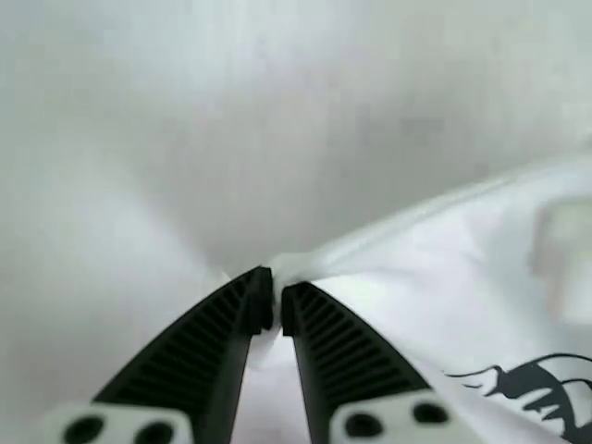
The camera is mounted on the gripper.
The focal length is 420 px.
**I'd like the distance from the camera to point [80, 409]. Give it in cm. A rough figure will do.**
About 7 cm.

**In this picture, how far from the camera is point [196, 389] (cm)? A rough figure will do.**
About 8 cm from the camera.

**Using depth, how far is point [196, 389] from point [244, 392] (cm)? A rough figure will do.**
It's about 14 cm.

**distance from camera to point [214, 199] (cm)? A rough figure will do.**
Somewhere near 20 cm.

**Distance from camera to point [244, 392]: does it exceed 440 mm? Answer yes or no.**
No

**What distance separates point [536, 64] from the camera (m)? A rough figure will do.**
0.18 m or so.

